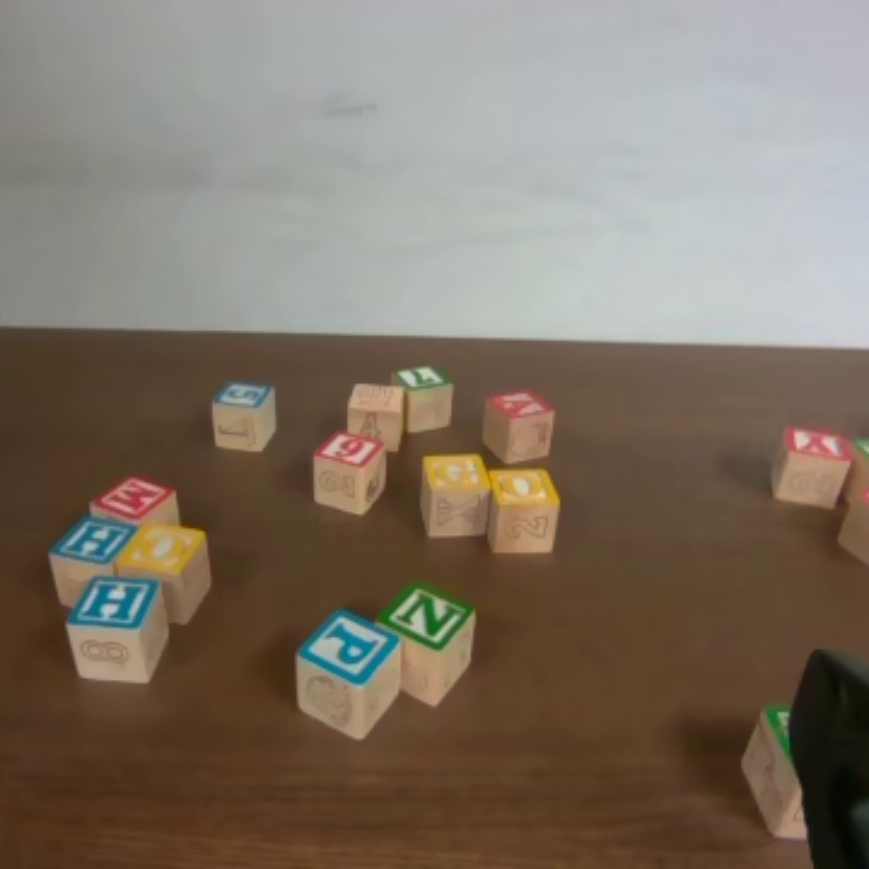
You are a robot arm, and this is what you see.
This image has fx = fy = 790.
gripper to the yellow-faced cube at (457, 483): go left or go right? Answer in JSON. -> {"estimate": "right"}
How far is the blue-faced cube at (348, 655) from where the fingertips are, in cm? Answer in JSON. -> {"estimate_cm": 20.0}
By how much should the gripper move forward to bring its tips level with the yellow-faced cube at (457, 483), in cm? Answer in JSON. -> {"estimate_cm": 26.8}
